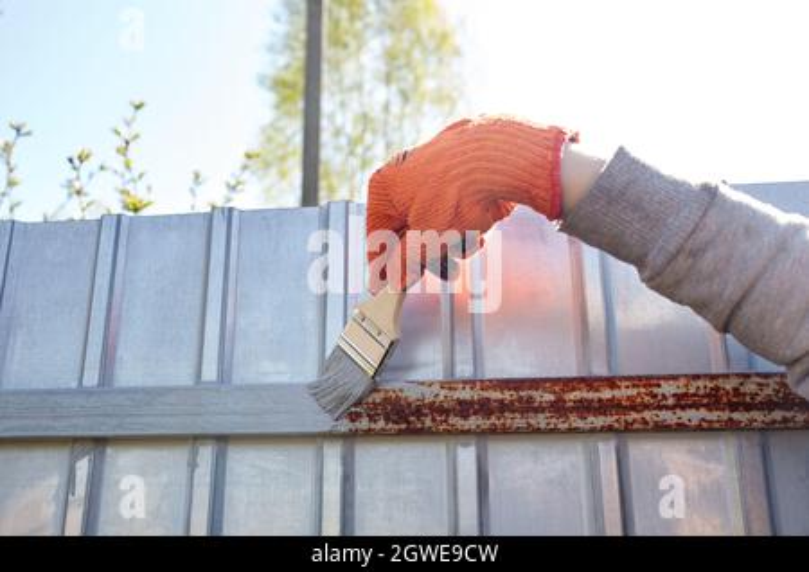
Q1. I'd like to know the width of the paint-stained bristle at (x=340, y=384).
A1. 4.2 cm

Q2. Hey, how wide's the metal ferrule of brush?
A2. 4.2 cm

